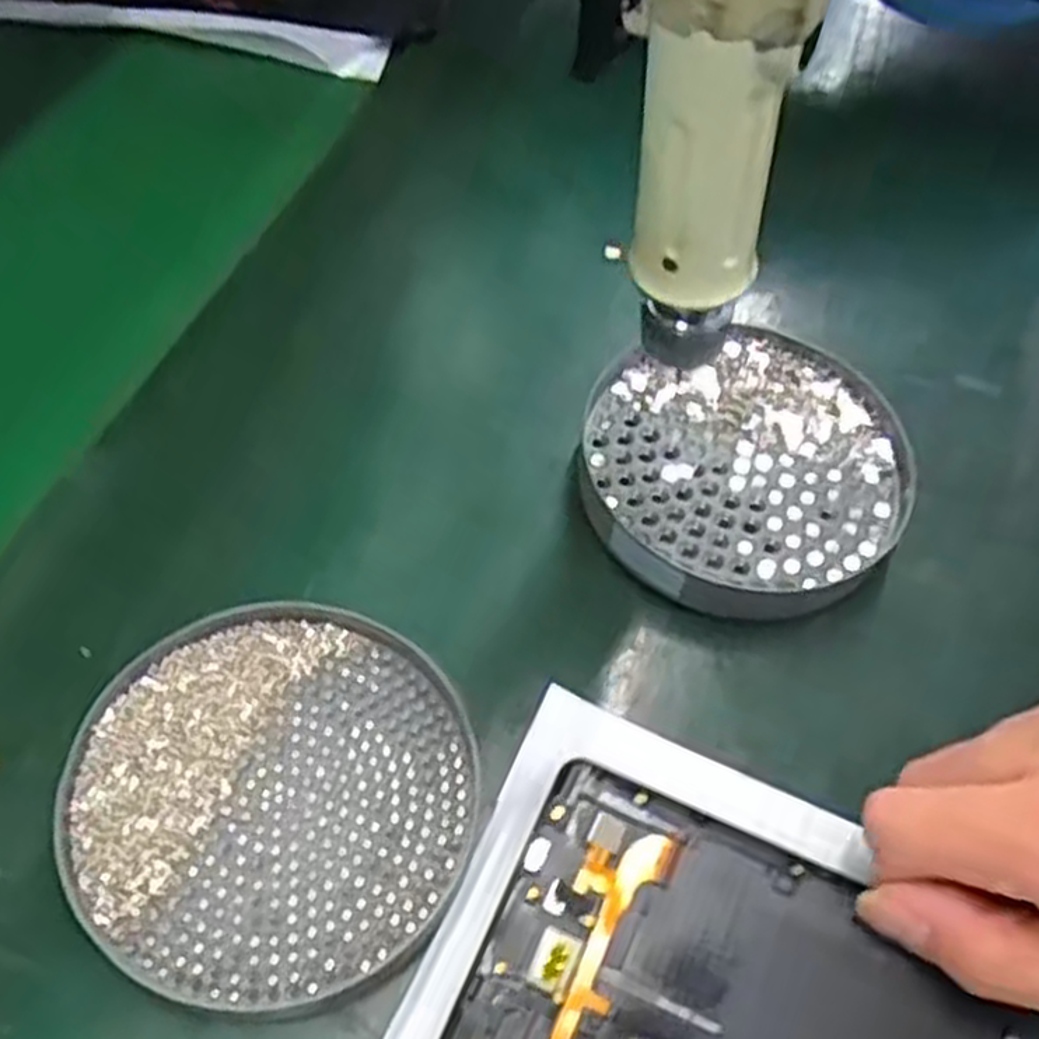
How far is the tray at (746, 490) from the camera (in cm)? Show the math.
Opposite edges: (578, 471), (916, 471)
Physical span ≈ 12.1 cm
Apparent span = 916 - 578 = 338 px
Focal length ≈ 1080 px
Depth = focal length * physical span / apparent span = 1080 * 12.1 / 338 = 38.7 cm
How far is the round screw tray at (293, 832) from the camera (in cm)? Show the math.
Opposite edges: (53, 807), (477, 807)
Physical span ≈ 12.2 cm
Apparent span = 477 - 53 = 424 px
Depth = focal length * physical span / apparent span = 1080 * 12.2 / 424 = 31.1 cm
